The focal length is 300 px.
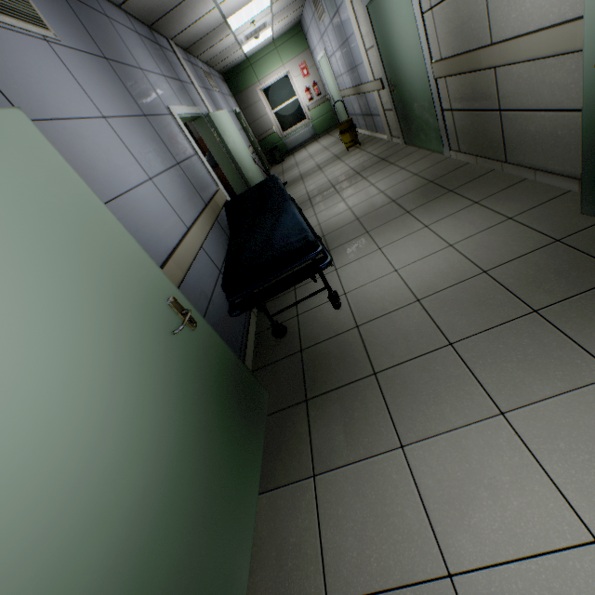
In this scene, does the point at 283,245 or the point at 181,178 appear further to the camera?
the point at 181,178

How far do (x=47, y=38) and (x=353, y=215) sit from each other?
130 inches

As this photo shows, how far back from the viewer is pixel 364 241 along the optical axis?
11.1ft

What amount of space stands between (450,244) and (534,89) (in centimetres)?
130

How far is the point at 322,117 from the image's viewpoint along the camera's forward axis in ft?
36.3

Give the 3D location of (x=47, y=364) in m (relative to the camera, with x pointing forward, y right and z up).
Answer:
(0.95, -0.80, -0.22)

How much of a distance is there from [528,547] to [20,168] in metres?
2.32

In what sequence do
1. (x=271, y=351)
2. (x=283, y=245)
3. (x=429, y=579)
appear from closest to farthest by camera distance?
(x=429, y=579) < (x=283, y=245) < (x=271, y=351)

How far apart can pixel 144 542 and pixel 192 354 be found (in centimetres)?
79

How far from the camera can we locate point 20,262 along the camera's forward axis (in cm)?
100

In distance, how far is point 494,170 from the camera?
3.22 m

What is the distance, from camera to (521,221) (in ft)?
7.85

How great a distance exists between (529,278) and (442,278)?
1.76ft

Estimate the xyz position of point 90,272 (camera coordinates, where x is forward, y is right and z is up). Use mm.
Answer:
(1221, -849, 101)

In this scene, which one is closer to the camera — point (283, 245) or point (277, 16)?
point (283, 245)

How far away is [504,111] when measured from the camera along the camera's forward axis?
273 cm

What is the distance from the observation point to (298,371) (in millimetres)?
2293

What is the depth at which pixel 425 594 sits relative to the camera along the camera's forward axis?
109cm

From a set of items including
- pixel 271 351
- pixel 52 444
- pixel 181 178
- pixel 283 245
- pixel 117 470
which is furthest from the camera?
pixel 181 178

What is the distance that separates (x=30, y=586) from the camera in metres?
0.73

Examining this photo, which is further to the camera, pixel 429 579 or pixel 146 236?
pixel 146 236

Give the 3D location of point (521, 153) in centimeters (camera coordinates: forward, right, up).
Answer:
(278, 209, 134)

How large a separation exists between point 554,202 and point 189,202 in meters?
3.20
